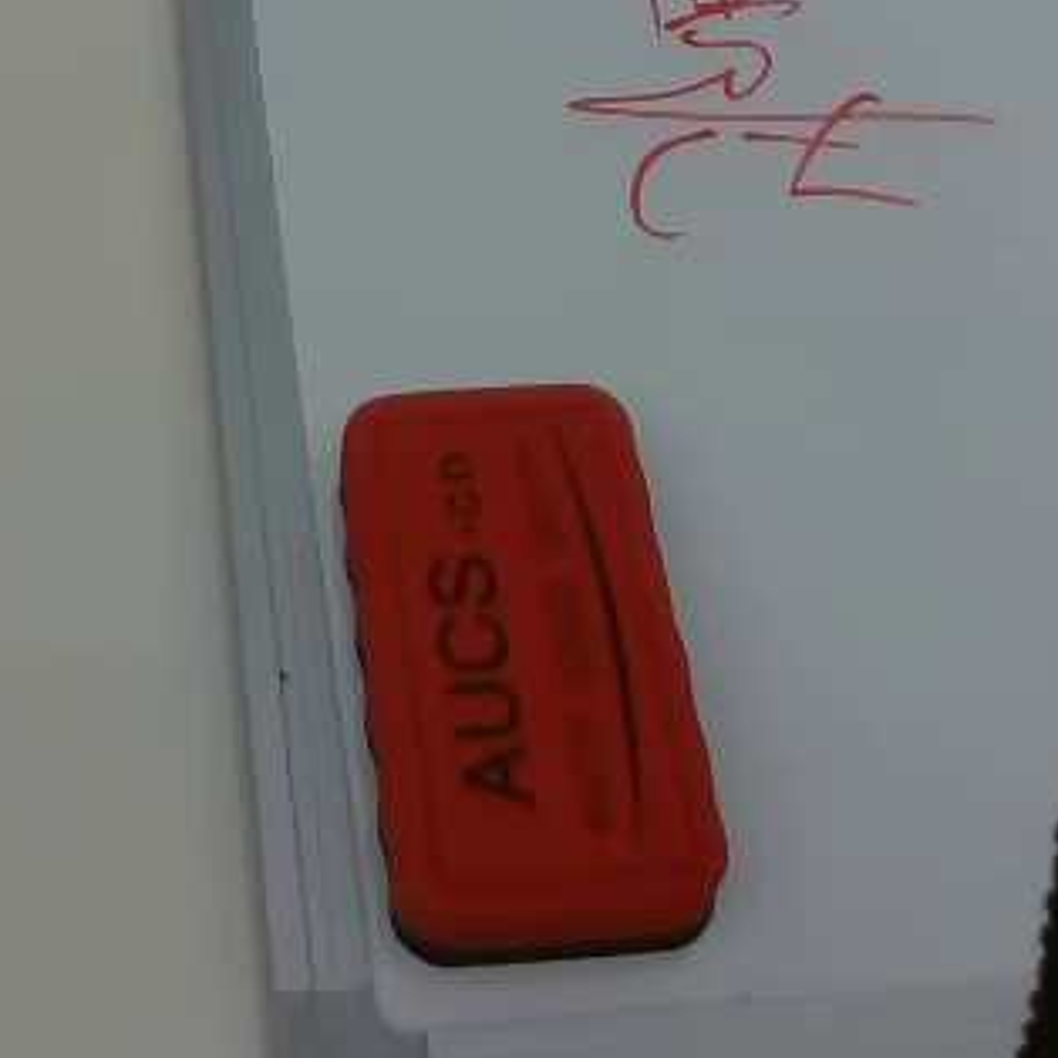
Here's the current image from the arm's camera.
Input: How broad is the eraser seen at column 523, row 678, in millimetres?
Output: approx. 59 mm
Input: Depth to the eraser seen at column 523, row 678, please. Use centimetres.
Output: approx. 37.1 cm
